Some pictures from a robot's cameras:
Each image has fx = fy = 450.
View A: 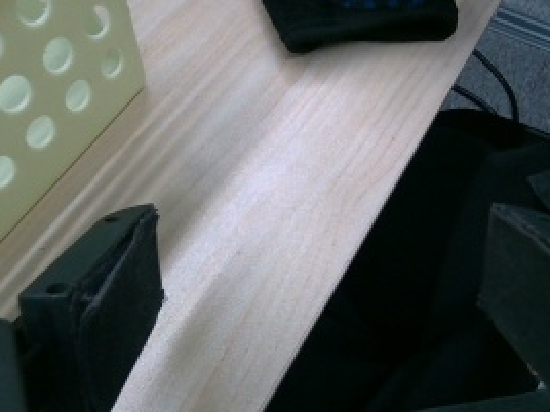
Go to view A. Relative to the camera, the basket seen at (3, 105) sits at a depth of 10.6 cm.
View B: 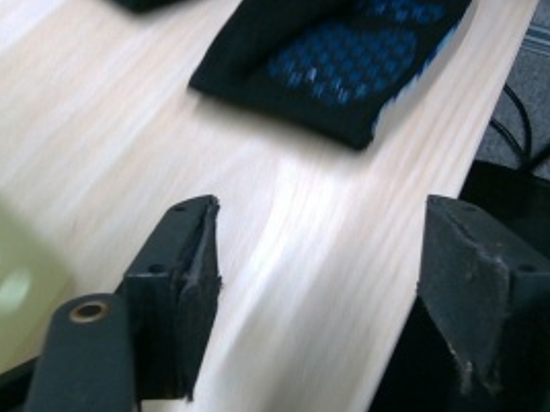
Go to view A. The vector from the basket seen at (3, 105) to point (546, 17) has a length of 142.0 cm.
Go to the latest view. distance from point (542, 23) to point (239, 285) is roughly 134.1 cm
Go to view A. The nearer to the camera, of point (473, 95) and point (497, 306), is point (497, 306).
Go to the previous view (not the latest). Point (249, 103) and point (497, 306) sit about 10.6 cm from each other.
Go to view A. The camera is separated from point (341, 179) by 14.3 cm.
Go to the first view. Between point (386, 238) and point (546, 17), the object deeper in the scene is point (546, 17).
